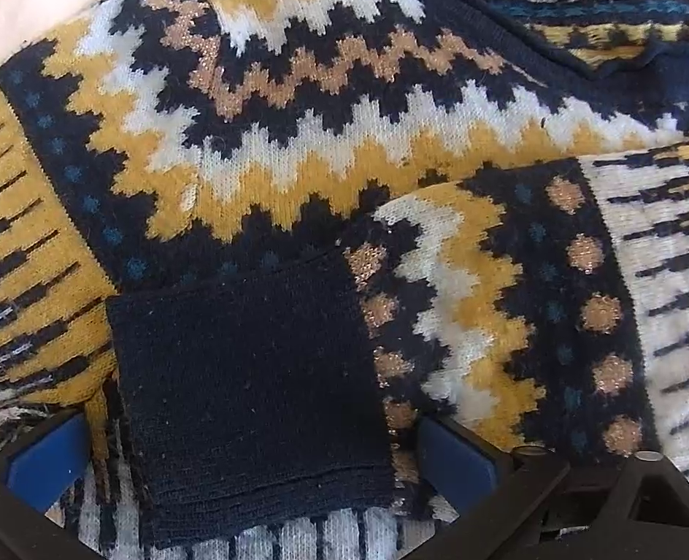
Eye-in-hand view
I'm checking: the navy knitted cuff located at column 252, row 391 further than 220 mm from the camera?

nope

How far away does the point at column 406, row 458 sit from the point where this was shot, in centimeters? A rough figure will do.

Looks like 13 cm.

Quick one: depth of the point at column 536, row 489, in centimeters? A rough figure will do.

Estimated at 8 cm.

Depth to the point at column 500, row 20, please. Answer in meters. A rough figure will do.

Close to 0.18 m.

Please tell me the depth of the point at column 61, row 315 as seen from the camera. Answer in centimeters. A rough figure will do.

Roughly 14 cm from the viewpoint.

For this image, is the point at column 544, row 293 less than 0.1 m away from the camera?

nope

